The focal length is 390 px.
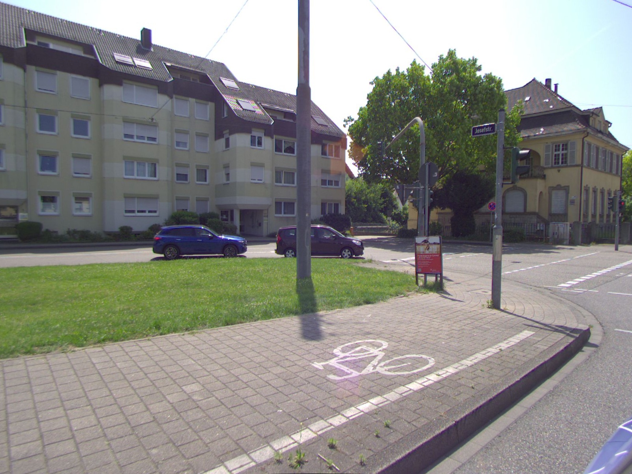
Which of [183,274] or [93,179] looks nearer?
[183,274]

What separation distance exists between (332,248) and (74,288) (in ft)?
38.5

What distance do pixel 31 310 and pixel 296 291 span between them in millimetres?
4695

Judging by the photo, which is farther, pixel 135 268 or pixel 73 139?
pixel 73 139

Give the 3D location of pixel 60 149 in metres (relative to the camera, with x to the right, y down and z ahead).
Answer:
(-18.02, -5.97, 27.64)

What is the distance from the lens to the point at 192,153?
33.6 m

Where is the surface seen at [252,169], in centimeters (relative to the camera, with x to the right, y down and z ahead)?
(-526, -536, 3218)

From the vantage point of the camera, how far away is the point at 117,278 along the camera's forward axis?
11.2m

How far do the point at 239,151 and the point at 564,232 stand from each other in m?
24.3

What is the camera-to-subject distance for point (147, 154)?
98.8ft

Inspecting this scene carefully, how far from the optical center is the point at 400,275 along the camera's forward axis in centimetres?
1095

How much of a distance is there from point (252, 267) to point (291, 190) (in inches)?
921

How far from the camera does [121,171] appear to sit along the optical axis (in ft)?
95.2

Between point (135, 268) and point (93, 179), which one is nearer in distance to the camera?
point (135, 268)

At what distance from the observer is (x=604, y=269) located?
13572 mm

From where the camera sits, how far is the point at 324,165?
121 ft

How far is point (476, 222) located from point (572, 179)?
30.7 ft

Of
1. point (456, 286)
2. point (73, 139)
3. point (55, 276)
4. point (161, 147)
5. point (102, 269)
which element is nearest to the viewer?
point (456, 286)

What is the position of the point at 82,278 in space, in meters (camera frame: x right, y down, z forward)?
(-6.61, 1.14, 11.13)

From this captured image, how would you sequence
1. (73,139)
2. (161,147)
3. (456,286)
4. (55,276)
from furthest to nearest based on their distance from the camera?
1. (161,147)
2. (73,139)
3. (55,276)
4. (456,286)

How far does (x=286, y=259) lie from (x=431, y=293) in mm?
8981

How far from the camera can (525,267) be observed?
579 inches

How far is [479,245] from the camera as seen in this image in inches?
1023
